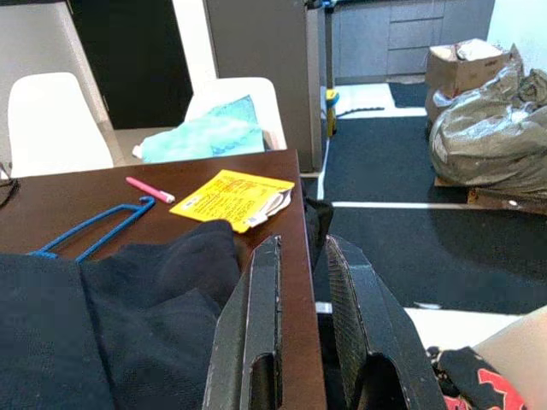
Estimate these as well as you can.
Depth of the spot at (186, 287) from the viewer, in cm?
29.9 cm.
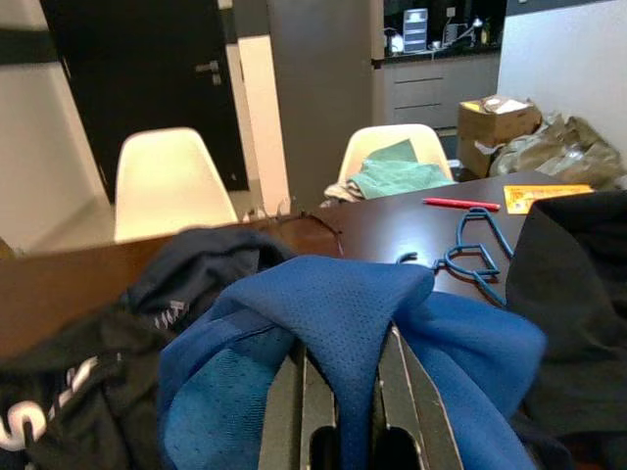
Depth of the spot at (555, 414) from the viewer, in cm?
28.8 cm.
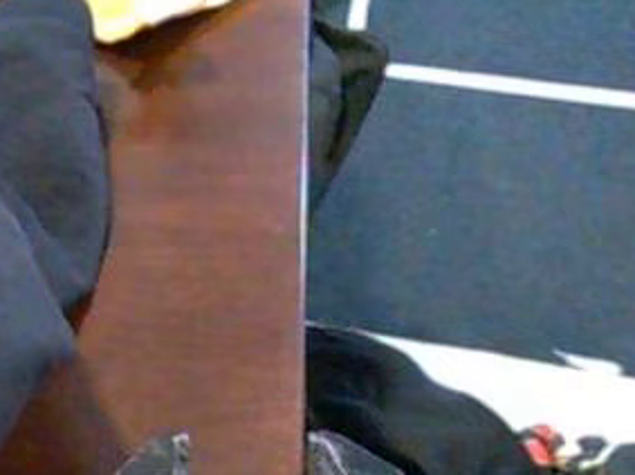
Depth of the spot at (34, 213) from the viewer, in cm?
26.3 cm.
